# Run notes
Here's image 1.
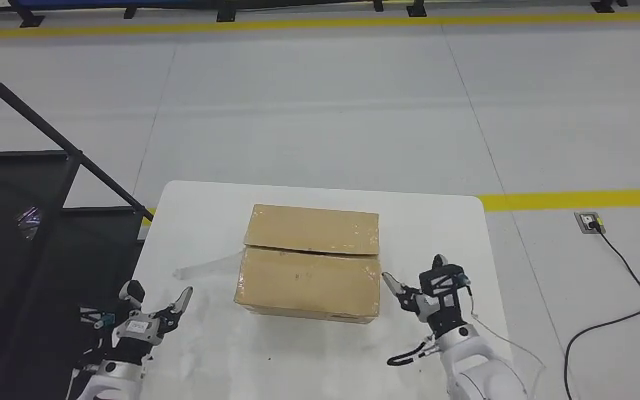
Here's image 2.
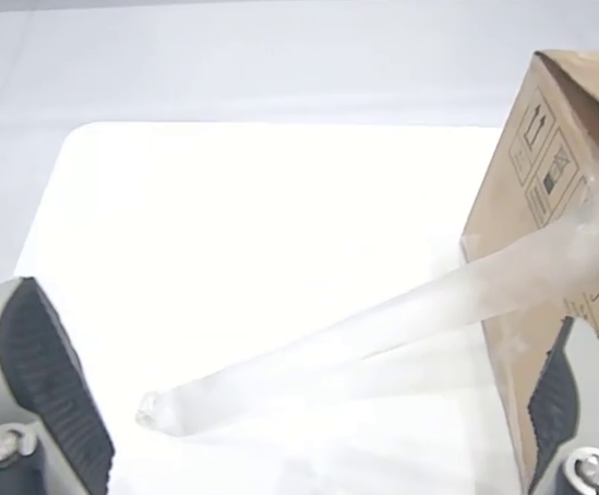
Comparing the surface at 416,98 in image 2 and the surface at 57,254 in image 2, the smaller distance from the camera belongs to the surface at 57,254 in image 2.
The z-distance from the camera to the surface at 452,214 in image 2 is 0.45 meters.
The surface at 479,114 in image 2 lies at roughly 1.60 meters from the camera.
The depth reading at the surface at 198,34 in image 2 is 1.92 meters.
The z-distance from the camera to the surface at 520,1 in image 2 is 2.09 meters.
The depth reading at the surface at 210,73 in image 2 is 1.75 meters.
